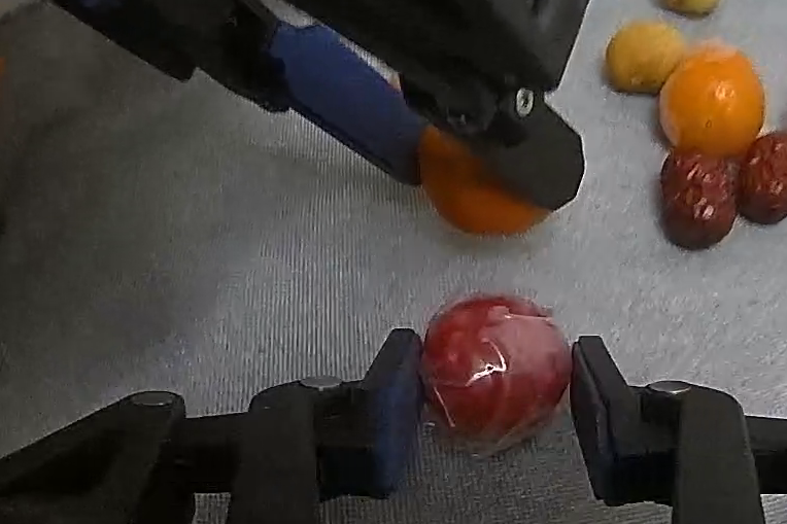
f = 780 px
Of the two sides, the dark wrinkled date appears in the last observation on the right.
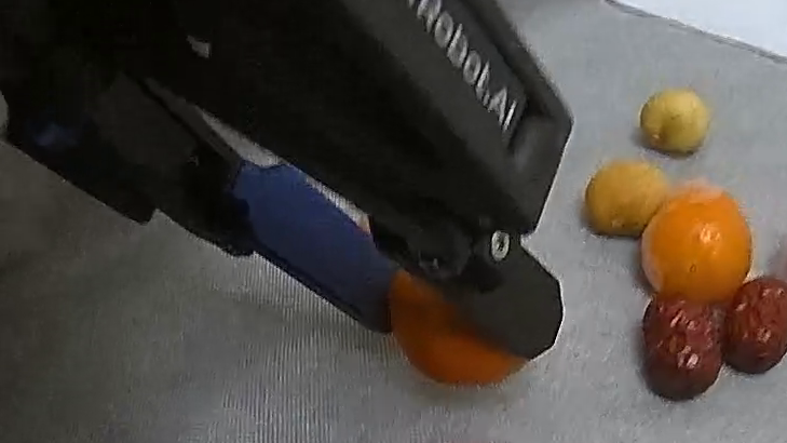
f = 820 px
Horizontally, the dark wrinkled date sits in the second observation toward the right.
